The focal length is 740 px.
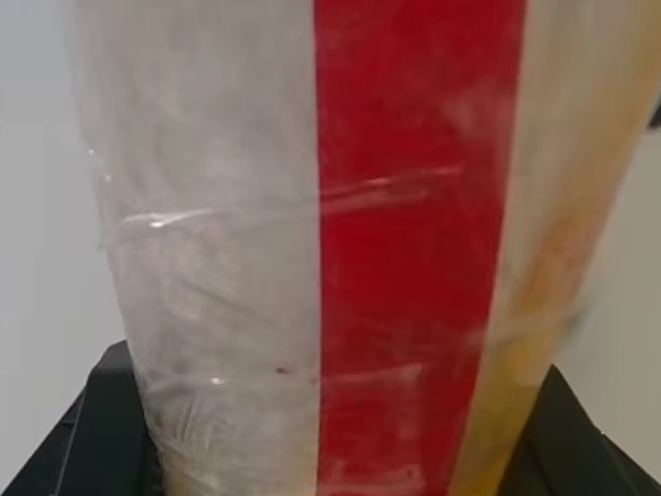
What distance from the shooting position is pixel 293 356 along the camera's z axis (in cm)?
6.3

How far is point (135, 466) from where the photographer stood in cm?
6.2

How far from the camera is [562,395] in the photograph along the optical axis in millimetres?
72

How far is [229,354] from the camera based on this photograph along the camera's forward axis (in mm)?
64

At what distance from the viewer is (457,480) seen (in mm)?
66

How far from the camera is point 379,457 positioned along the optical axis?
0.208 ft

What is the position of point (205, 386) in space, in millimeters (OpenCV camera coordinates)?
(-11, 13, 65)

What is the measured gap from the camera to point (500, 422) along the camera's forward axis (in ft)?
0.212

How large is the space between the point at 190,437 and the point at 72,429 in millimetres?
11

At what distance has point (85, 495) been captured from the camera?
6.0cm

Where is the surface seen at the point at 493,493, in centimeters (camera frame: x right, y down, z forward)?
(1.5, 2.3, 7.0)

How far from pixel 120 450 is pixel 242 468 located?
0.011m

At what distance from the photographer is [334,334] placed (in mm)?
61

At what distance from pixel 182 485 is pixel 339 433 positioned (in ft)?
0.059

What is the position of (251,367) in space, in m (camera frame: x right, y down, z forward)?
(-0.007, 0.011, 0.064)
